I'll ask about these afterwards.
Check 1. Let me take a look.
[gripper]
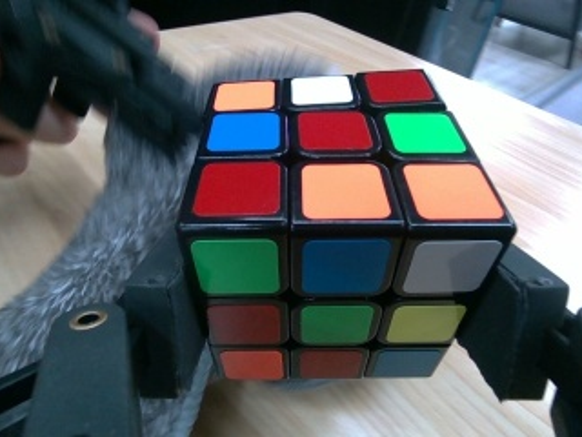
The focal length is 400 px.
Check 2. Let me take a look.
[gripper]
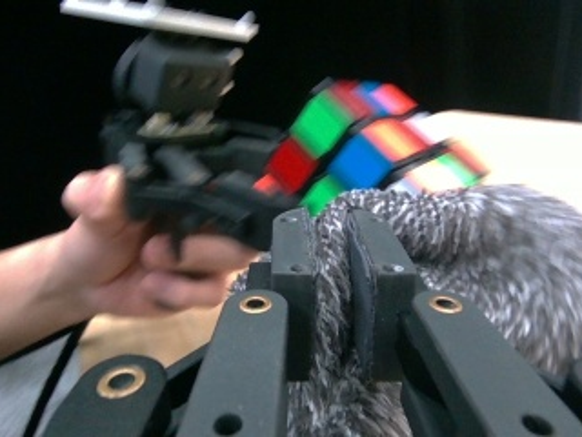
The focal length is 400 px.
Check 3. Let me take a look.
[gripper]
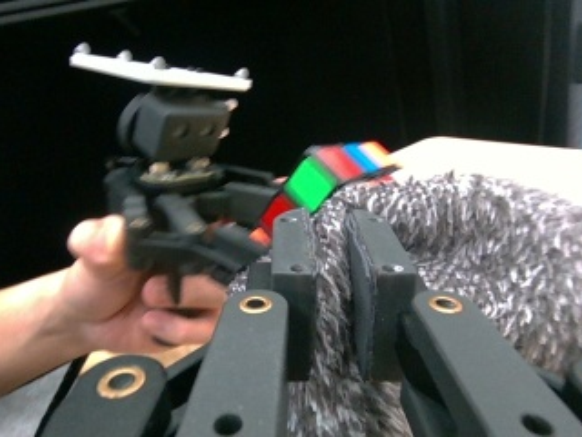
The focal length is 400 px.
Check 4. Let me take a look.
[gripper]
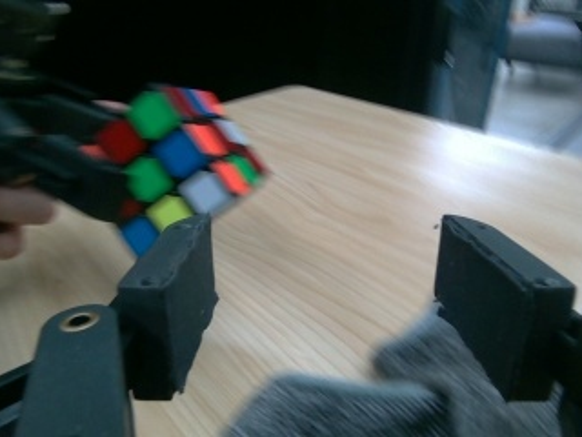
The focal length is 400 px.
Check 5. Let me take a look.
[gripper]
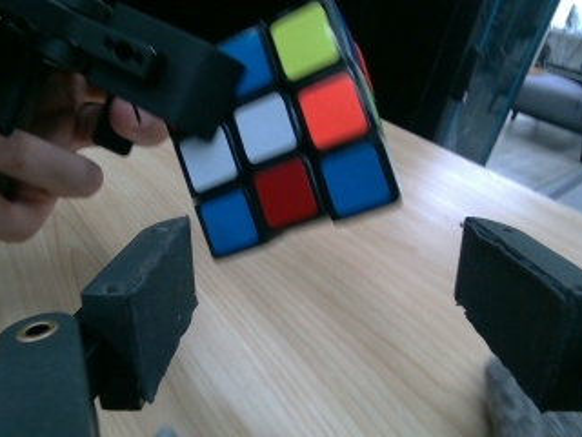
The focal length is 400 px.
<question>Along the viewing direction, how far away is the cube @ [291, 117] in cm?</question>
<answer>Seen from the camera, the cube @ [291, 117] lies at a depth of 11.2 cm.</answer>
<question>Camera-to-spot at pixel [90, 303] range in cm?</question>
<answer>From where the picture was taken, the spot at pixel [90, 303] is about 6.5 cm away.</answer>
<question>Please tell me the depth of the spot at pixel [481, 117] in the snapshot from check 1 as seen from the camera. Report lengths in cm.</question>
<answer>Relative to the camera, the spot at pixel [481, 117] in the snapshot from check 1 sits at a depth of 40.9 cm.</answer>
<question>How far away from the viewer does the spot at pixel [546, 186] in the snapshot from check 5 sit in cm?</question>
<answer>From where the picture was taken, the spot at pixel [546, 186] in the snapshot from check 5 is about 218.2 cm away.</answer>
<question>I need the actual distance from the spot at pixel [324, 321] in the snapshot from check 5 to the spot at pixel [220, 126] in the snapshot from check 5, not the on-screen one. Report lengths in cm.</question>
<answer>The straight-line distance between the spot at pixel [324, 321] in the snapshot from check 5 and the spot at pixel [220, 126] in the snapshot from check 5 is 16.1 cm.</answer>
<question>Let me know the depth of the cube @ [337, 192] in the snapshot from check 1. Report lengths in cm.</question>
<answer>From where the picture was taken, the cube @ [337, 192] in the snapshot from check 1 is about 6.9 cm away.</answer>
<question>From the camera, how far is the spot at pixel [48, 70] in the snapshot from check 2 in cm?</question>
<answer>Judging by eye, the spot at pixel [48, 70] in the snapshot from check 2 is 85.0 cm from the camera.</answer>
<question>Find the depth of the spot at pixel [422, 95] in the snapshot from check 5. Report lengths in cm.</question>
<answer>Seen from the camera, the spot at pixel [422, 95] in the snapshot from check 5 lies at a depth of 136.8 cm.</answer>
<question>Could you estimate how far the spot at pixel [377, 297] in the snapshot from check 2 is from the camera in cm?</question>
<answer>Looking through the camera, the spot at pixel [377, 297] in the snapshot from check 2 is about 7.4 cm away.</answer>
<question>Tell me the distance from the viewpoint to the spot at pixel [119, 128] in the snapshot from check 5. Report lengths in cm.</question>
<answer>The distance between the lens and the spot at pixel [119, 128] in the snapshot from check 5 is 16.0 cm.</answer>
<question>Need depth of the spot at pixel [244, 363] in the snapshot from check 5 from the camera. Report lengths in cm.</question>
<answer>The range from the camera to the spot at pixel [244, 363] in the snapshot from check 5 is 20.8 cm.</answer>
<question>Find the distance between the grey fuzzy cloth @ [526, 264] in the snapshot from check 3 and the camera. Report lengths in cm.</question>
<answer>From the lens, the grey fuzzy cloth @ [526, 264] in the snapshot from check 3 is about 9.8 cm away.</answer>
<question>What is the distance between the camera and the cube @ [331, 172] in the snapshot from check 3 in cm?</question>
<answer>In camera coordinates, the cube @ [331, 172] in the snapshot from check 3 has a depth of 13.4 cm.</answer>
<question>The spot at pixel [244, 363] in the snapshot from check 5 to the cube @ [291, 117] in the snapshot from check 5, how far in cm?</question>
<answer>A straight line from the spot at pixel [244, 363] in the snapshot from check 5 to the cube @ [291, 117] in the snapshot from check 5 would be 14.4 cm long.</answer>
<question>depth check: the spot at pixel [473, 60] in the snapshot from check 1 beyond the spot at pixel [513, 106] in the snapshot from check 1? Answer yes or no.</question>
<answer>Yes</answer>
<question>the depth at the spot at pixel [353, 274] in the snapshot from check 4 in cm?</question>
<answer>Seen from the camera, the spot at pixel [353, 274] in the snapshot from check 4 lies at a depth of 27.2 cm.</answer>
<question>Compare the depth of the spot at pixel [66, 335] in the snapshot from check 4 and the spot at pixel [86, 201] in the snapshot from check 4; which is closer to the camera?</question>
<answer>Looking at the spot at pixel [66, 335] in the snapshot from check 4 and the spot at pixel [86, 201] in the snapshot from check 4, the camera sits closer to the spot at pixel [66, 335] in the snapshot from check 4.</answer>
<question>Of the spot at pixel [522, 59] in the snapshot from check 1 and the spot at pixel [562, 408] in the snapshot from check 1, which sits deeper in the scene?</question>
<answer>Given the spot at pixel [522, 59] in the snapshot from check 1 and the spot at pixel [562, 408] in the snapshot from check 1, the farther one from the lens is the spot at pixel [522, 59] in the snapshot from check 1.</answer>
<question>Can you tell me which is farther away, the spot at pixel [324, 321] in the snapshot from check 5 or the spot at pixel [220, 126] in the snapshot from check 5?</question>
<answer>Of the two, the spot at pixel [324, 321] in the snapshot from check 5 and the spot at pixel [220, 126] in the snapshot from check 5, the farther is the spot at pixel [324, 321] in the snapshot from check 5.</answer>
